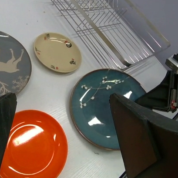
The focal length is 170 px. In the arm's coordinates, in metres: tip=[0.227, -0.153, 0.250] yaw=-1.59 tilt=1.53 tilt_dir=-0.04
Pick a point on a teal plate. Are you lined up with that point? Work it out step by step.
Teal plate: pixel (103, 104)
Spot straight below the gripper: (17, 153)
Error right in the picture ~ 0.196 m
Error up in the picture ~ 0.132 m
Picture right, in the arm's axes = (cos(yaw), sin(yaw)) = (cos(-1.59), sin(-1.59)) = (-0.019, -1.000)
Picture up, in the arm's axes = (-sin(yaw), cos(yaw)) = (1.000, -0.019)
Move = error right * picture right + error up * picture up = 0.196 * (-0.019, -1.000) + 0.132 * (1.000, -0.019) = (0.128, -0.199) m
Target = tip + move = (0.227, -0.153) + (0.128, -0.199) = (0.355, -0.352) m
Distance to move = sqrt(0.128**2 + (-0.199)**2) = 0.237 m
Lined up (within 0.02 m)? 0.237 >= 0.02, so no
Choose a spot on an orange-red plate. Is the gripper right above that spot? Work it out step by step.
Orange-red plate: pixel (33, 147)
Spot straight below the gripper: (17, 153)
Error right in the picture ~ 0.030 m
Error up in the picture ~ 0.014 m
Picture right, in the arm's axes = (cos(yaw), sin(yaw)) = (cos(-1.59), sin(-1.59)) = (-0.019, -1.000)
Picture up, in the arm's axes = (-sin(yaw), cos(yaw)) = (1.000, -0.019)
Move = error right * picture right + error up * picture up = 0.030 * (-0.019, -1.000) + 0.014 * (1.000, -0.019) = (0.013, -0.030) m
Target = tip + move = (0.227, -0.153) + (0.013, -0.030) = (0.240, -0.183) m
Distance to move = sqrt(0.013**2 + (-0.030)**2) = 0.033 m
Lined up (within 0.02 m)? 0.033 >= 0.02, so no
